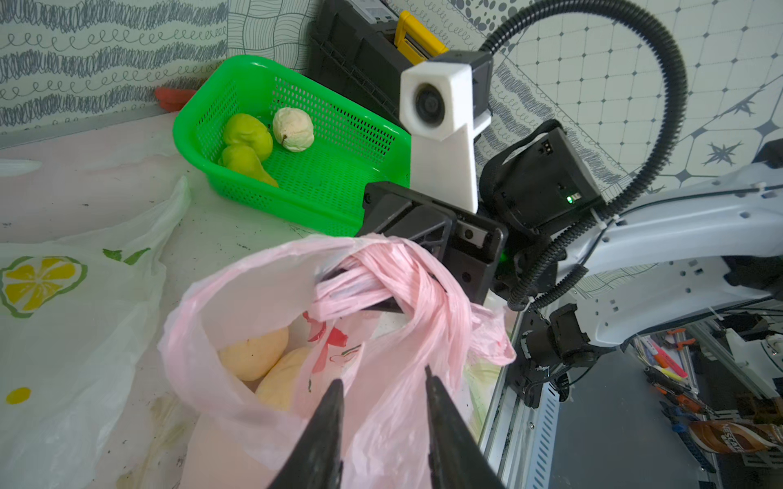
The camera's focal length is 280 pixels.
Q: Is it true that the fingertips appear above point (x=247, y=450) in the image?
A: yes
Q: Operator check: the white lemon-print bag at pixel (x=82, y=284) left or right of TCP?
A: left
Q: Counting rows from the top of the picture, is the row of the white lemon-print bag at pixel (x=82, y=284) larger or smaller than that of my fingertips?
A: smaller
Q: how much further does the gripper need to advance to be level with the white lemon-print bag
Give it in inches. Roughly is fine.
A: 6 in
